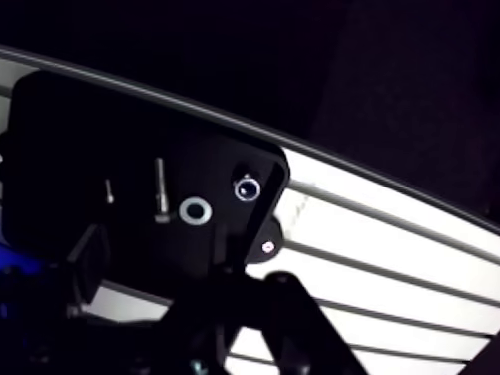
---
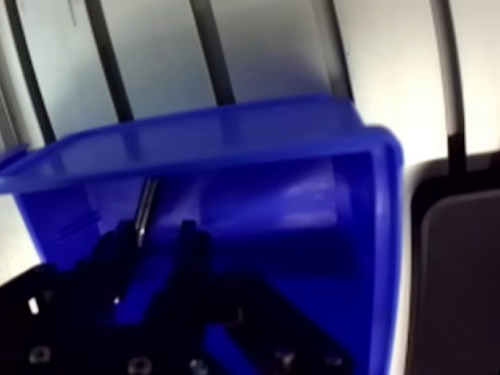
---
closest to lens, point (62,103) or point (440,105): point (440,105)
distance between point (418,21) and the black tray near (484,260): 12.0cm
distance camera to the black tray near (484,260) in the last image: 16.7cm
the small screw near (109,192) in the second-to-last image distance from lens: 26.4cm
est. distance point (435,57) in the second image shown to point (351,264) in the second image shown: 10.4cm
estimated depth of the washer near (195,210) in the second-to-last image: 27.9cm
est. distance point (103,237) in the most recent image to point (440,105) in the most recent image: 15.7cm
